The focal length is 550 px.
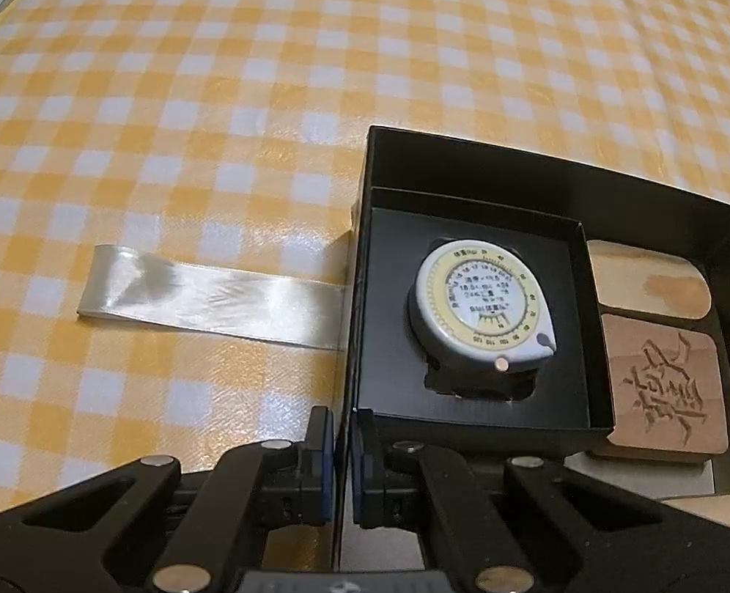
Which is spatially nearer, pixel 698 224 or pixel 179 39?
pixel 698 224

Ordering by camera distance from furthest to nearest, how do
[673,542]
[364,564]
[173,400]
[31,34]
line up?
[31,34], [173,400], [364,564], [673,542]

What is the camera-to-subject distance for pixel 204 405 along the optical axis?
0.708 feet

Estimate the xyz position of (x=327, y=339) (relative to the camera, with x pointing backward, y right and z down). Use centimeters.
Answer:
(-23.6, -1.6, 1.9)

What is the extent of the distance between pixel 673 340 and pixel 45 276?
306 mm

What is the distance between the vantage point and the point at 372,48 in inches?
12.96

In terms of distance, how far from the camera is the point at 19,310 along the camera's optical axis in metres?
0.219

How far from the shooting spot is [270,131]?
28.7 cm

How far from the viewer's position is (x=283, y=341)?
23.3 cm

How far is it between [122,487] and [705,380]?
25.7 centimetres

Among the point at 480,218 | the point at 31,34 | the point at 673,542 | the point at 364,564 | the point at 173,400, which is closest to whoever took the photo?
the point at 673,542

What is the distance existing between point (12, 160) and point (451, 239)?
0.241 meters

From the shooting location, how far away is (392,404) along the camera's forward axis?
0.196m

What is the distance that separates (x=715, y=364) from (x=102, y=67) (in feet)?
1.283

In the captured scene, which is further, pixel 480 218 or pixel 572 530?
pixel 480 218

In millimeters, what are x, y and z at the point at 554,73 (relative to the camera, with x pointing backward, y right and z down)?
(-347, 134, -156)

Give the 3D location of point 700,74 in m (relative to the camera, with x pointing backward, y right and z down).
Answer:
(-0.383, 0.294, -0.191)

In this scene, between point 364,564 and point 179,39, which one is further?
point 179,39

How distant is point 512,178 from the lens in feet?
0.765

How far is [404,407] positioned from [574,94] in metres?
0.264

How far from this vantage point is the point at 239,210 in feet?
0.858

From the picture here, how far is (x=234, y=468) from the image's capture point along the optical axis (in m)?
0.097

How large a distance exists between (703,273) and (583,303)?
99 millimetres
